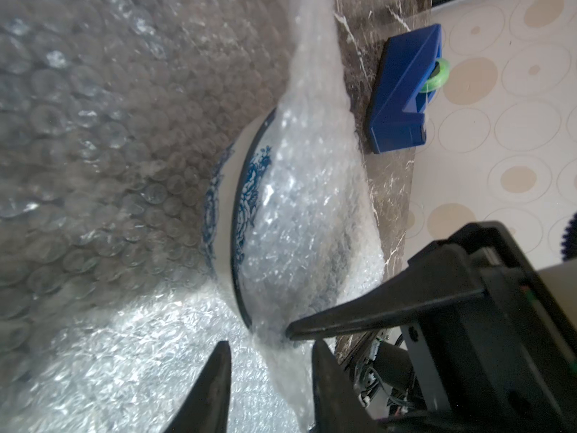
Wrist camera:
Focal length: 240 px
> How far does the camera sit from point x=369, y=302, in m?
0.104 m.
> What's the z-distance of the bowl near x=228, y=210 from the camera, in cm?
8.3 cm.
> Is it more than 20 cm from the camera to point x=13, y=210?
No.
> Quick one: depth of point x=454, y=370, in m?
0.124 m.
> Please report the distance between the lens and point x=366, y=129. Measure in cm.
32.7 cm.
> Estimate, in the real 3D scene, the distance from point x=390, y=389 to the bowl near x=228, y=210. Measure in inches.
19.0 in.
